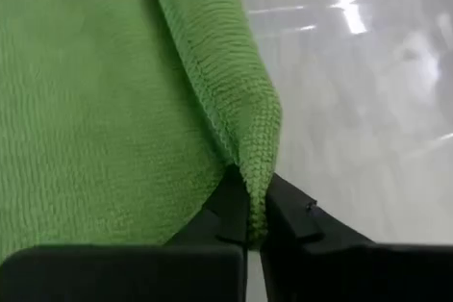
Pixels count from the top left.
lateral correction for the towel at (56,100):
left
